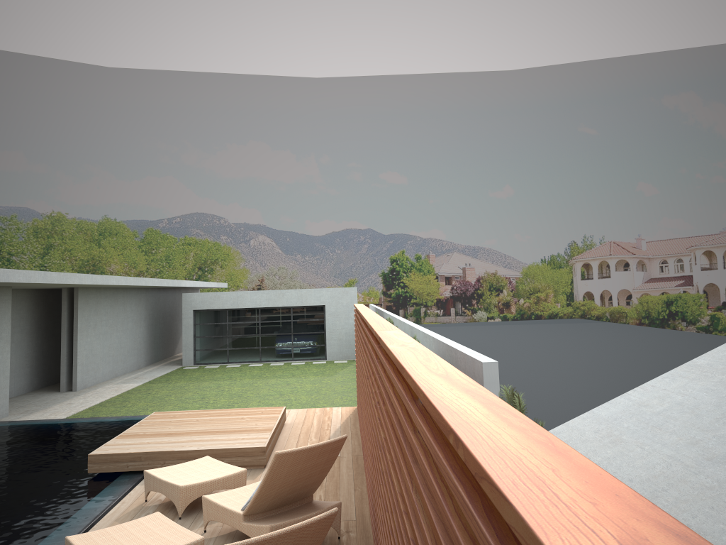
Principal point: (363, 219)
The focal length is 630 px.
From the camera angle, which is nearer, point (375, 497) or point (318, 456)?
point (375, 497)

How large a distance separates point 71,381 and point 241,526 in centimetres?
1584

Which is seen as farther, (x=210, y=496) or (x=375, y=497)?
(x=210, y=496)

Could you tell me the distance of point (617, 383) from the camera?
763 inches

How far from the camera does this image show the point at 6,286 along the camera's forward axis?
14.5 metres

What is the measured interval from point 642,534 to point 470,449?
349 mm

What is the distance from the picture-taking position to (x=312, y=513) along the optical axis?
191 inches

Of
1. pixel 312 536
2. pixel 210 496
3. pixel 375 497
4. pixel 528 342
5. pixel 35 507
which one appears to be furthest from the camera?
pixel 528 342

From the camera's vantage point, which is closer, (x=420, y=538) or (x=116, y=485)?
(x=420, y=538)

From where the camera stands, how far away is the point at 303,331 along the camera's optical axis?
24.5 meters

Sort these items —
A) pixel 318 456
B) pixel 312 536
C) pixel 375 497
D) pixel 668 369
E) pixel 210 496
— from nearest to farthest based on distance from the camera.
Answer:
pixel 312 536
pixel 375 497
pixel 318 456
pixel 210 496
pixel 668 369

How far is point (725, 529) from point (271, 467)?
188 inches

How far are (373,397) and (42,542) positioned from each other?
10.4ft

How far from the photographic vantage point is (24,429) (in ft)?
32.2

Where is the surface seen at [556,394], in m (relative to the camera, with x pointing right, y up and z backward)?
(5.52, -4.98, -17.91)

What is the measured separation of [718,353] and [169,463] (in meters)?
9.32

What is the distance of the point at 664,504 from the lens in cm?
719

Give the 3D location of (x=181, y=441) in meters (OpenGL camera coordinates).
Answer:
(-2.19, -2.66, -7.53)

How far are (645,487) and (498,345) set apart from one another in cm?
2581

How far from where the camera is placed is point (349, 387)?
17.1m

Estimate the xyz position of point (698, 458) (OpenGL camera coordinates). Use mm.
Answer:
(4206, -2982, -7849)

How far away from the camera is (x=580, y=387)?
19.0 meters

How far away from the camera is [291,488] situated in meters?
4.93
